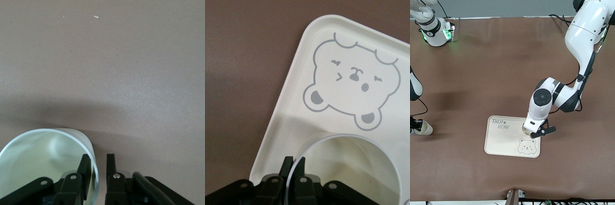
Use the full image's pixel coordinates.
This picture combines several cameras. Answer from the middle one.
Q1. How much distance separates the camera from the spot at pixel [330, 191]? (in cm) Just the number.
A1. 10.5

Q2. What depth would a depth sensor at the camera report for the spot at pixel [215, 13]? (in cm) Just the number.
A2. 19.7

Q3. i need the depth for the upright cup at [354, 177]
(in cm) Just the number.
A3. 18.6

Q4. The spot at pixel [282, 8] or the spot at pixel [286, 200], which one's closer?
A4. spot at pixel [286, 200]

